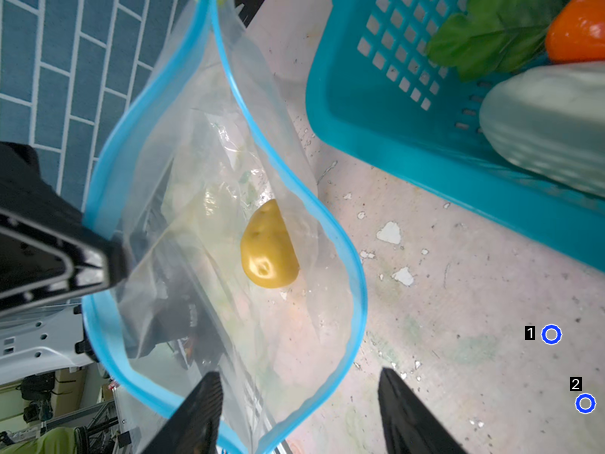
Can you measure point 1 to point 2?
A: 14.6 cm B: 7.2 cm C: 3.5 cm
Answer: C
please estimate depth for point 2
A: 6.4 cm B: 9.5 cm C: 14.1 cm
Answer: C
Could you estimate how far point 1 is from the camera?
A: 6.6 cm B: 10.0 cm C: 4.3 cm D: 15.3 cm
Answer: D
